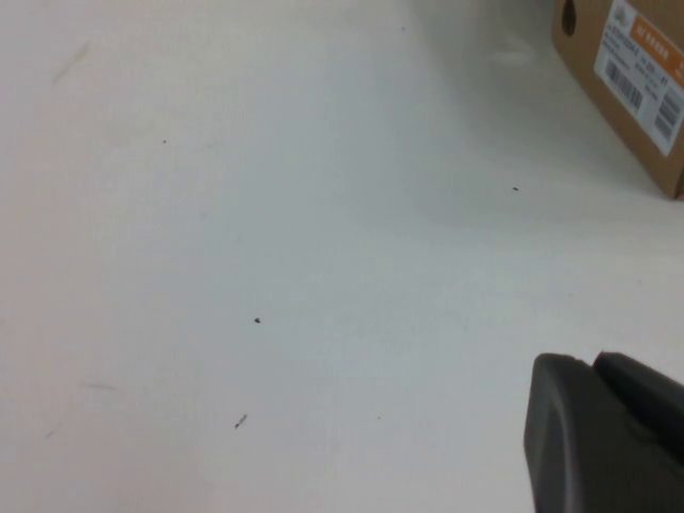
The spot at (171, 141) and the shoe box at (632, 75) are 27.4cm apart.
The spot at (361, 139) and the spot at (350, 74) sit about 8.6cm from each other.
From the camera, the spot at (350, 74) is more distant than the spot at (361, 139) by 6.4cm.
Comparing the spot at (614, 362) with the shoe box at (632, 75), the object at greater depth is the shoe box at (632, 75).
Relative to the spot at (444, 254), the spot at (171, 141) is further back by 6.8cm.
